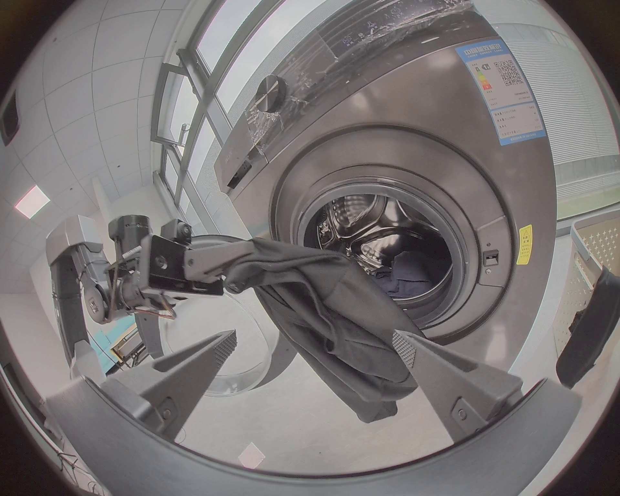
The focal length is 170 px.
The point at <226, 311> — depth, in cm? 32.4 cm
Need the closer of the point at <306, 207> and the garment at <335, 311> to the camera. the garment at <335, 311>
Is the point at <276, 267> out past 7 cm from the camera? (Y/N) Y
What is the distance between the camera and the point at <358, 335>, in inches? 5.8 in
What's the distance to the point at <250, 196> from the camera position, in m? 0.358 m
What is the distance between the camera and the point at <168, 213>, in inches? 114.3 in
